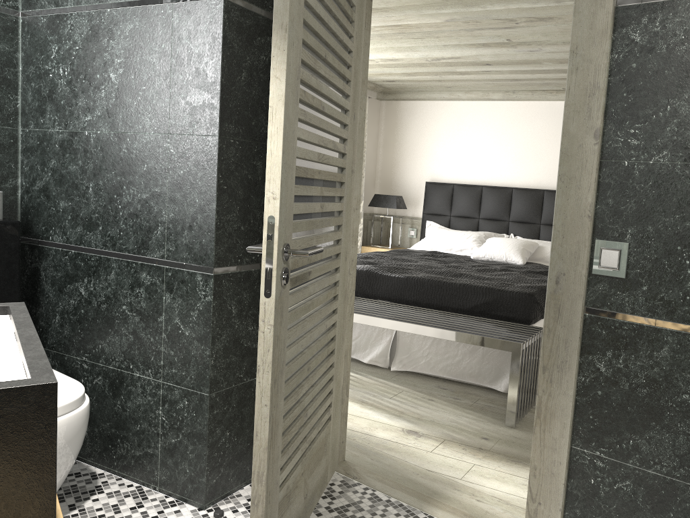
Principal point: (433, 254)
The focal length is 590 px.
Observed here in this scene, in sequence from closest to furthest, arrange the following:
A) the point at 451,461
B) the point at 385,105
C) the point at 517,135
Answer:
the point at 451,461 < the point at 517,135 < the point at 385,105

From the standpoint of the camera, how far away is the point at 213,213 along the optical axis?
2.46m

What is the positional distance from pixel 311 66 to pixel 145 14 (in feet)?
3.30

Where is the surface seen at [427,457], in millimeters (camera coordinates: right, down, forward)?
(-33, 1131, 3282)

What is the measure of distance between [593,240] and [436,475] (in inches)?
63.1

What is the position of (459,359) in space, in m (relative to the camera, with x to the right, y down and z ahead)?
(0.21, 0.81, 4.58)

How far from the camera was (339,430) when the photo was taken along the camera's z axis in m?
3.05

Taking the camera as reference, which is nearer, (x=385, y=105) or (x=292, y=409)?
(x=292, y=409)

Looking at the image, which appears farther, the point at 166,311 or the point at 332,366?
the point at 332,366

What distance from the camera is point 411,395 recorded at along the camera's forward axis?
14.0 ft

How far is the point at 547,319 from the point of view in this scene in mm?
2303

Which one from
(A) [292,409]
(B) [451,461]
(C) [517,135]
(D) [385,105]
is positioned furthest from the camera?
(D) [385,105]

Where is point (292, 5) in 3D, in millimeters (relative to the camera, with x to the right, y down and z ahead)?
(-444, -785, 1854)

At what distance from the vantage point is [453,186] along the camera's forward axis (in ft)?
25.0

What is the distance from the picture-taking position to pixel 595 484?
87.9 inches

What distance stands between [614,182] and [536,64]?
3.92m

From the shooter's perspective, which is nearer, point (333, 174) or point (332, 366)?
point (333, 174)

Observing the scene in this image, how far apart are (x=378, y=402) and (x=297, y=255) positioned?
2.35m

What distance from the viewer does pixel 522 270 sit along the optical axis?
5.64 metres

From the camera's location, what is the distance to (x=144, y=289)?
8.76 ft

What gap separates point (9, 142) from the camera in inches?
116

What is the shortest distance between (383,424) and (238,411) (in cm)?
119

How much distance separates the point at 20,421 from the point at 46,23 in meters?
2.54
